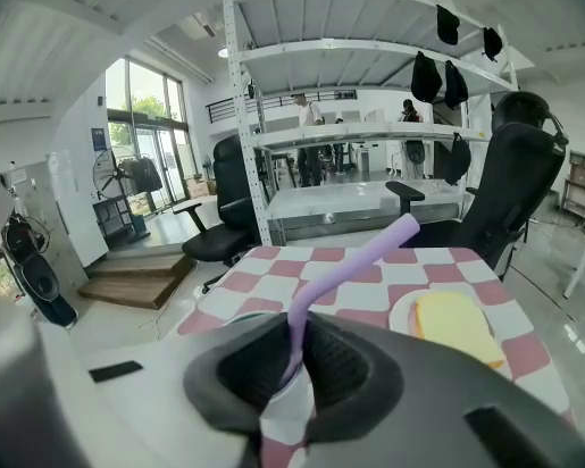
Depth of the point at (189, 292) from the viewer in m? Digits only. 1.37
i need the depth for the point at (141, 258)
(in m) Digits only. 1.64
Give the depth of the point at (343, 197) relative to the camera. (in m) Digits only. 0.93
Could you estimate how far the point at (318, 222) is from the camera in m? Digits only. 1.52
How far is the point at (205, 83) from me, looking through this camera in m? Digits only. 4.57
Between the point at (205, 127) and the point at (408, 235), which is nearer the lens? point at (408, 235)
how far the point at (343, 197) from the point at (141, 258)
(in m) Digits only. 2.26
